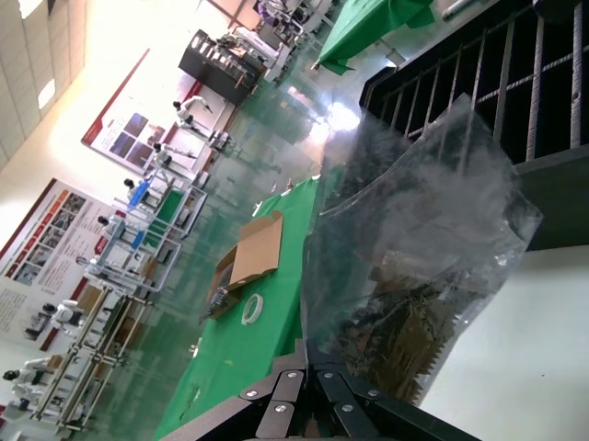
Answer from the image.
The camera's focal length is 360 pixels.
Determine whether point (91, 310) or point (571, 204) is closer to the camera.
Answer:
point (571, 204)
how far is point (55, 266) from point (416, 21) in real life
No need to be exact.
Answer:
about 7.3 m
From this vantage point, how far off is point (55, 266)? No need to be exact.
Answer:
about 6.6 m
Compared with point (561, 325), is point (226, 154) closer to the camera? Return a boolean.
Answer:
false
